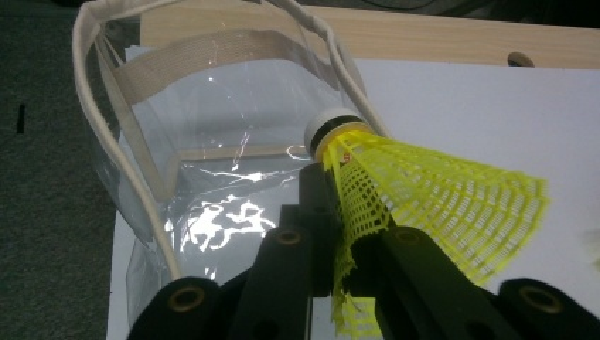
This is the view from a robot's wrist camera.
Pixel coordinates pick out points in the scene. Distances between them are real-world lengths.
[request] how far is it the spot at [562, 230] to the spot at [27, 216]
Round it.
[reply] Estimated: 122cm.
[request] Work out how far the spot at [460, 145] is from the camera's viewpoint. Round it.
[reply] I'd estimate 38cm.
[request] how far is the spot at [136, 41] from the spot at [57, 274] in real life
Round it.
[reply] About 83cm, straight-line.
